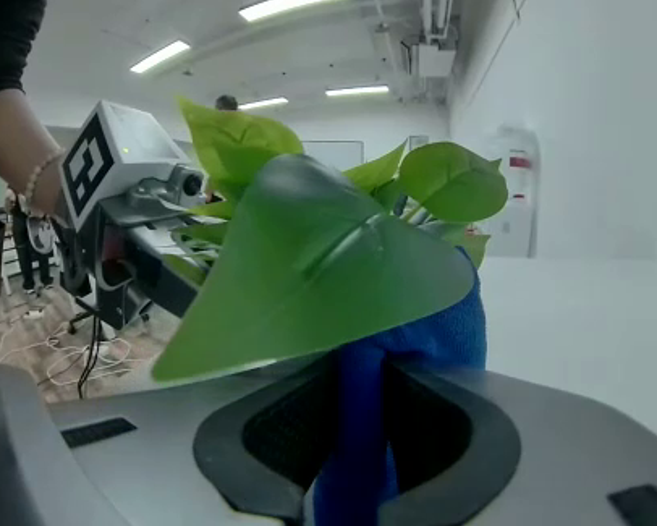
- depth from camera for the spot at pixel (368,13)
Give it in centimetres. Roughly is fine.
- 225 centimetres or so.
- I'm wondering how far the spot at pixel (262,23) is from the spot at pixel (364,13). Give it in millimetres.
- That's roughly 1532 millimetres.
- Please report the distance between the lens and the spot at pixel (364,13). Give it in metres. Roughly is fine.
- 2.26 metres.
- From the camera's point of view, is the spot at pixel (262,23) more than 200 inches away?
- No.
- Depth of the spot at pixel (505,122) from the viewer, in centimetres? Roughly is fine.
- The spot at pixel (505,122) sits about 139 centimetres away.
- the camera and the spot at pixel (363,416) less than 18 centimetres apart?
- Yes.
